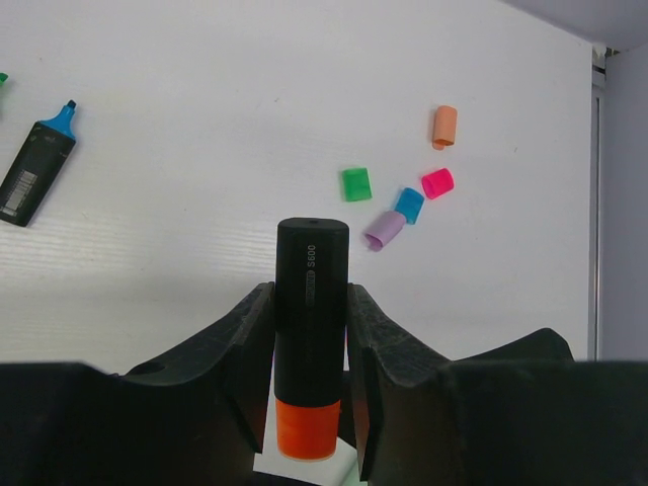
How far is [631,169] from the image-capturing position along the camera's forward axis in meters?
0.57

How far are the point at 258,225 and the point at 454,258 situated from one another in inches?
8.80

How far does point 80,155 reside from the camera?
30.1cm

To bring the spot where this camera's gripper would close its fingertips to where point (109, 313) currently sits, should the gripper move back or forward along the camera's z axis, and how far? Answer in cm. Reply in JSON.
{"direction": "forward", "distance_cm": 15.6}

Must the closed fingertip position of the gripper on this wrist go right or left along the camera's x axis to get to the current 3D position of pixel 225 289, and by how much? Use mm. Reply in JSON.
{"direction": "left", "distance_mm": 82}

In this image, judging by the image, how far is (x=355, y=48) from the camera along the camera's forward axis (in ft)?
1.32

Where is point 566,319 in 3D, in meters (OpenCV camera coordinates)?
(0.314, 0.093, 0.514)

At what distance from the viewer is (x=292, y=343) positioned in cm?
14.0

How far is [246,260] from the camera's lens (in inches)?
13.76

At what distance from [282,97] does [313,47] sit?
0.208 ft

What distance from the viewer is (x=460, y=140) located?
1.484 feet

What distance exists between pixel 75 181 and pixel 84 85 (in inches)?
2.98

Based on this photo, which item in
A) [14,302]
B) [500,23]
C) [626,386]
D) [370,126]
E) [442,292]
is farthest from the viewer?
[500,23]

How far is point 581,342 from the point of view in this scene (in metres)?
0.53

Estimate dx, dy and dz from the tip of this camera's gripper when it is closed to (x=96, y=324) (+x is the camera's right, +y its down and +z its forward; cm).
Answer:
(-17.1, 4.2, 15.2)

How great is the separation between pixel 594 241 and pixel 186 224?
54.8cm

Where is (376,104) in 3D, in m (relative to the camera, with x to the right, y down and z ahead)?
(0.051, -0.149, 0.409)

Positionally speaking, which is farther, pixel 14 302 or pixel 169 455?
pixel 14 302

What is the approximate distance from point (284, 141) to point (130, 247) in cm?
16.2

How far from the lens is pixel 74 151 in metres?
0.30

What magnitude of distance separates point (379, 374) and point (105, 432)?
0.04 m

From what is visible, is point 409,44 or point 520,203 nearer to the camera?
point 409,44

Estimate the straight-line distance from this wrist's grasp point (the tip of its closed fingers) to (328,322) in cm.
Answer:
1.6

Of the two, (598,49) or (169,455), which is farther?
(598,49)

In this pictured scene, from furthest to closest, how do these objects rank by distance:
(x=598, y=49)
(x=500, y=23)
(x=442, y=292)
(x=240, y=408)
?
(x=598, y=49) → (x=500, y=23) → (x=442, y=292) → (x=240, y=408)

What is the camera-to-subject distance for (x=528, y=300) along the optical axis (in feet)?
1.60

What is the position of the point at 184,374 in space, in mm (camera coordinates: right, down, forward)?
(-25, 22, 69)
